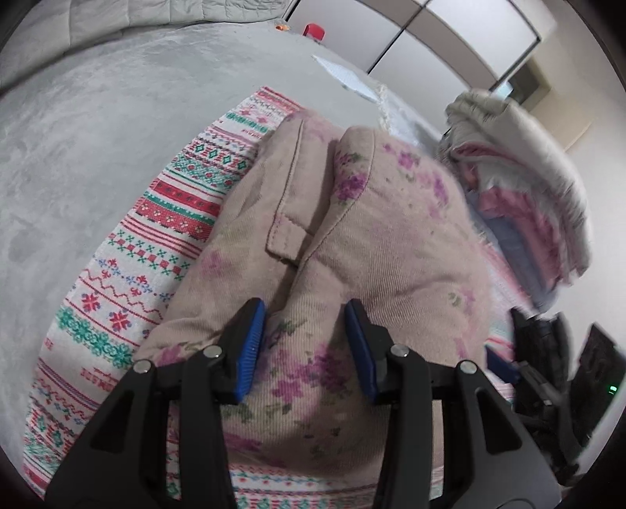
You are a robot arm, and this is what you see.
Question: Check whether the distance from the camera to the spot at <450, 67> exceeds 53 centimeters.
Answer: yes

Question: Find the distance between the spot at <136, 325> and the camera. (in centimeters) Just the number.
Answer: 13.0

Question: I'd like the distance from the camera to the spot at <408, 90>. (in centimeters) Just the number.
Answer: 152.4

